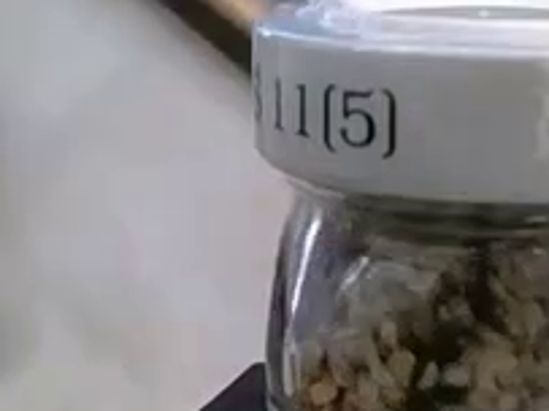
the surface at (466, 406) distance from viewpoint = 7.9cm
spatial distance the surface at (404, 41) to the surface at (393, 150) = 0.9cm
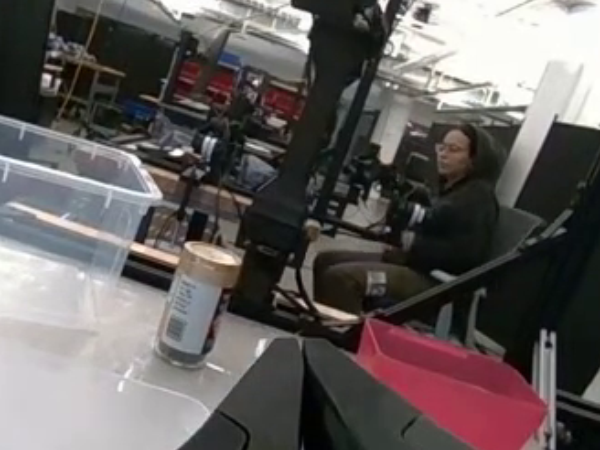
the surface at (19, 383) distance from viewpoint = 43.3cm
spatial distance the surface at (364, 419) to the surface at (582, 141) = 386.1cm
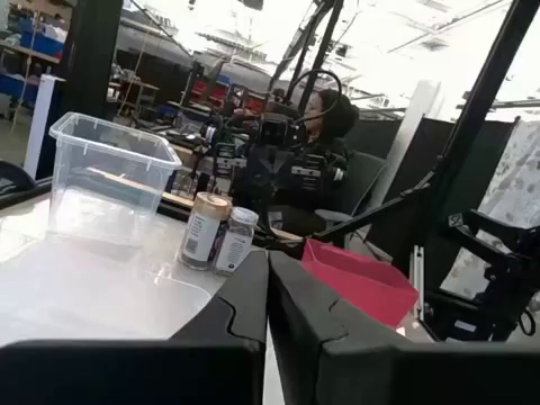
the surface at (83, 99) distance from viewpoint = 277.5cm
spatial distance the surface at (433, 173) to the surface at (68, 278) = 69.3cm
